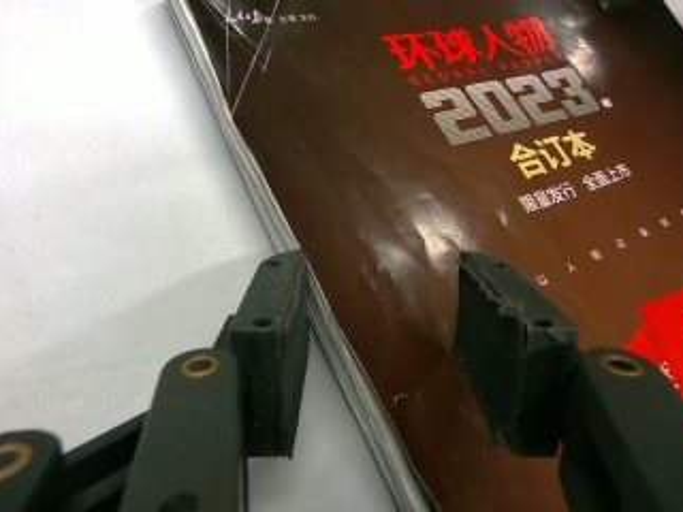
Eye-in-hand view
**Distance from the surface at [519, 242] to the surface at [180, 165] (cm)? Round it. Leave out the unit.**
10

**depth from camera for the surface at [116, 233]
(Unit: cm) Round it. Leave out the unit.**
11

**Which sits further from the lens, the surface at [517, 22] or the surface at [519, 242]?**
surface at [517, 22]

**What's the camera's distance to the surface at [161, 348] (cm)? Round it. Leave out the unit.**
10

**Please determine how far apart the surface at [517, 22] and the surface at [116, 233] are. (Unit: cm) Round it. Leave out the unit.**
18

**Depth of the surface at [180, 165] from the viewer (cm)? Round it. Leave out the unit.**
12

